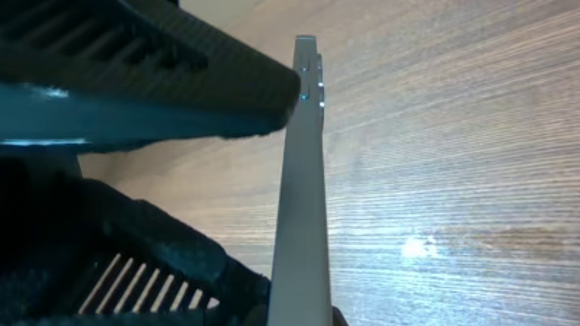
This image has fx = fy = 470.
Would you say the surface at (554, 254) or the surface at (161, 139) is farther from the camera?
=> the surface at (554, 254)
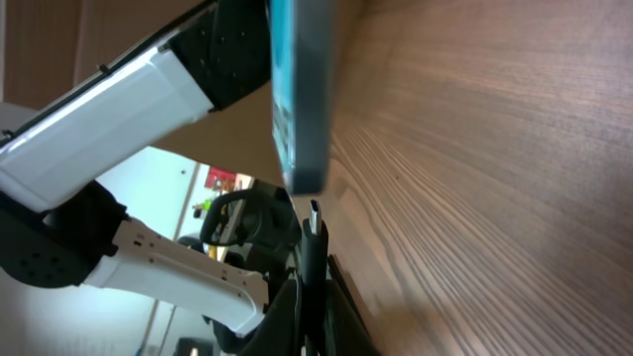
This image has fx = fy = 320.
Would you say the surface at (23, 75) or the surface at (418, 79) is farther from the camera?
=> the surface at (23, 75)
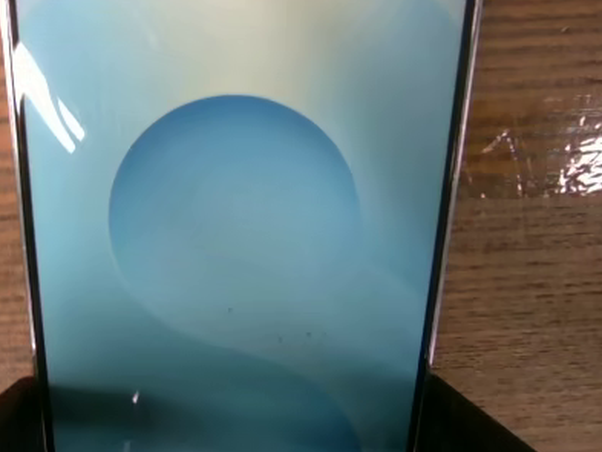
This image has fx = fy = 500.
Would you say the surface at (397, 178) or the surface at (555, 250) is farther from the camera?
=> the surface at (555, 250)
